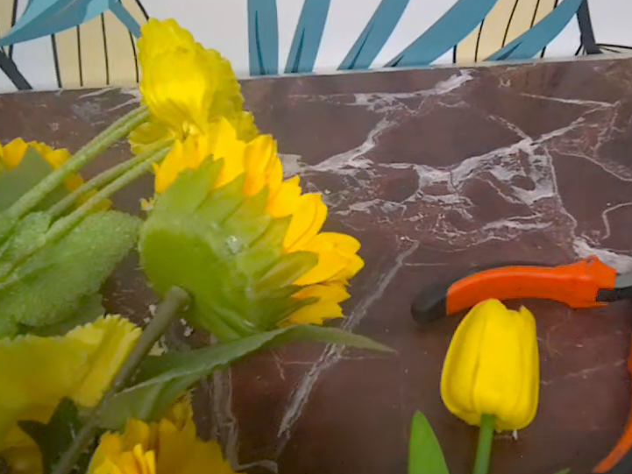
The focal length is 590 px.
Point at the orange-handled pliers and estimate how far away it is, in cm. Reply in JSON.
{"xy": [582, 284], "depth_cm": 26.3}
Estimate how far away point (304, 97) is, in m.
0.40
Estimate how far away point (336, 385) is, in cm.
24.5
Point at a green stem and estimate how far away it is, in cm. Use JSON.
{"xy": [483, 441], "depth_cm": 21.0}
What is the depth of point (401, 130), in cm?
37.5
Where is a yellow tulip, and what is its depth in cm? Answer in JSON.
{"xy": [489, 383], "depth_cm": 21.3}
